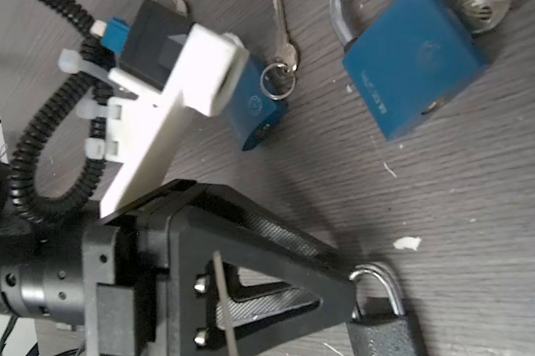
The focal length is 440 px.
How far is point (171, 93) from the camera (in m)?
0.179
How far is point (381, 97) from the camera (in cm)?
17.2
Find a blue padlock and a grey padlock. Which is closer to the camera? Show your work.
Blue padlock: pixel (412, 60), depth ≈ 16.1 cm
Grey padlock: pixel (386, 338), depth ≈ 19.1 cm
Compare the depths: 16.1 < 19.1
Closer to the camera: blue padlock
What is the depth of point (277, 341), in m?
0.185
